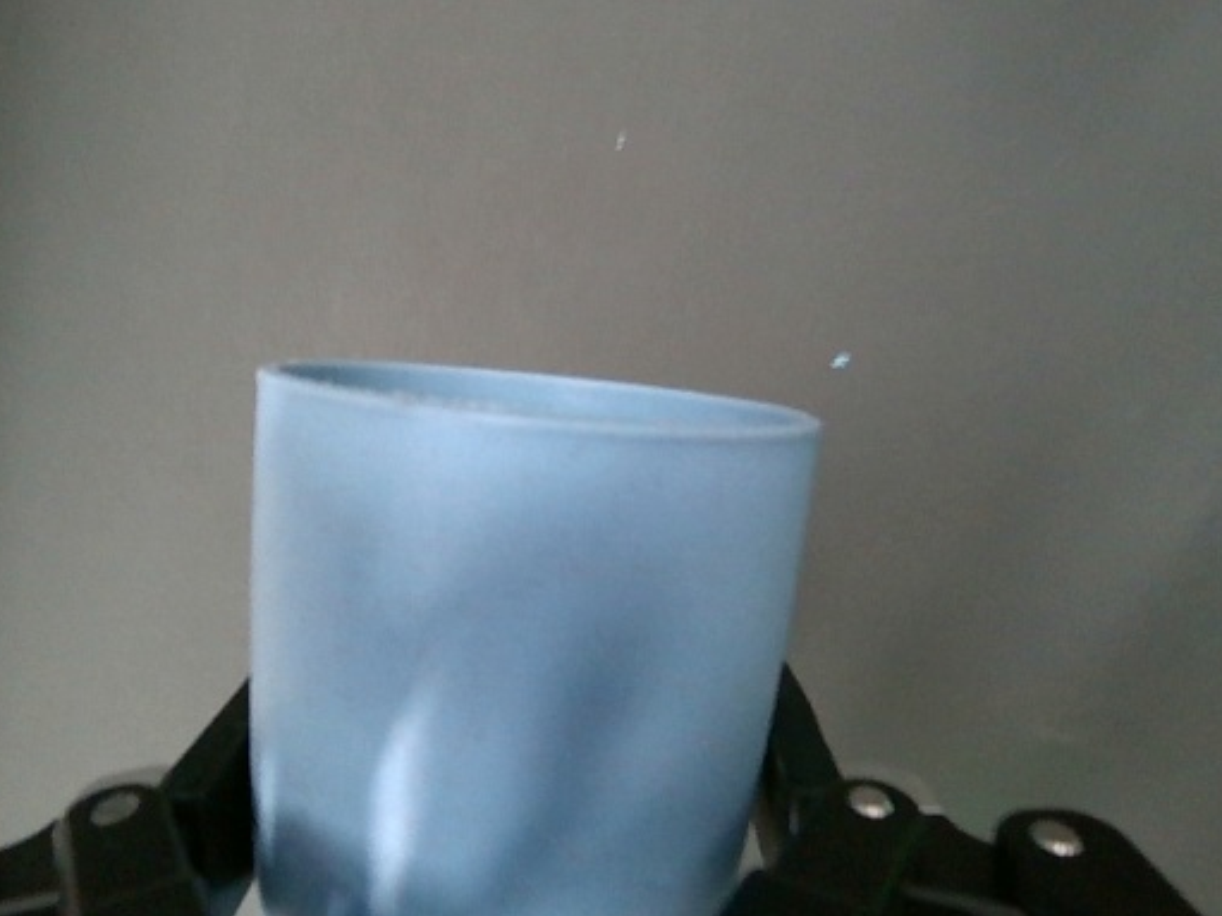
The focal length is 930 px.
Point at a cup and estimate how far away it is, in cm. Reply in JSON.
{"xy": [527, 577], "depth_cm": 9.4}
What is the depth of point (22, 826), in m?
0.68
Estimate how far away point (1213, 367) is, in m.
0.44
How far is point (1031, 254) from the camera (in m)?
0.43
